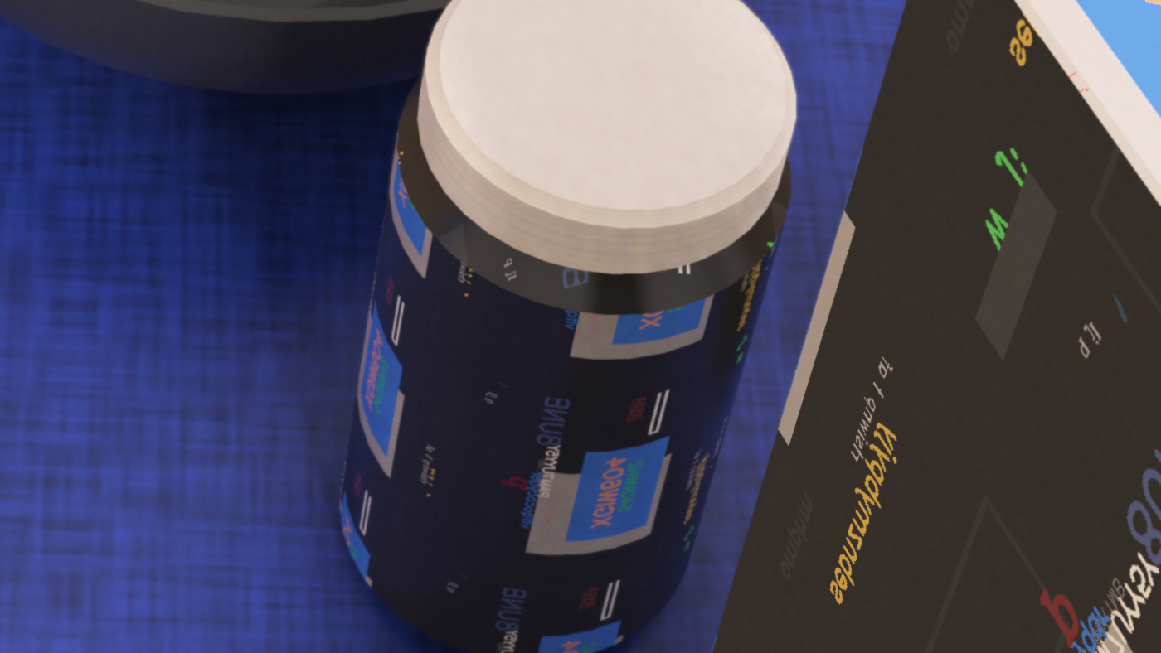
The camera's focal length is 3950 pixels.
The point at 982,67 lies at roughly 40.5 cm from the camera.
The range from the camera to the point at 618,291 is 61.0 cm.
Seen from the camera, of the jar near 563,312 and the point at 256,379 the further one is the point at 256,379.
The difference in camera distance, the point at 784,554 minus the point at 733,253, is -13.6 cm.
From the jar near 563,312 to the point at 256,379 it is 12.7 cm.
